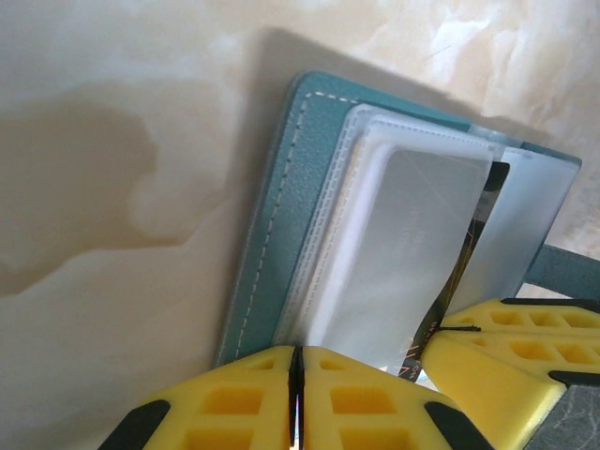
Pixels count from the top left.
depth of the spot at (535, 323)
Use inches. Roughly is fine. 5 inches.
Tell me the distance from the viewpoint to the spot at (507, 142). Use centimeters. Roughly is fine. 13 centimeters.
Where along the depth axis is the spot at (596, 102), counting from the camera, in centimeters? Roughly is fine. 16 centimeters.
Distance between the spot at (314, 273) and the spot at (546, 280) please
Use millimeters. 138 millimeters.
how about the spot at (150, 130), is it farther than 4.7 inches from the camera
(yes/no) No.
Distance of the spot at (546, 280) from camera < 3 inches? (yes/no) No.
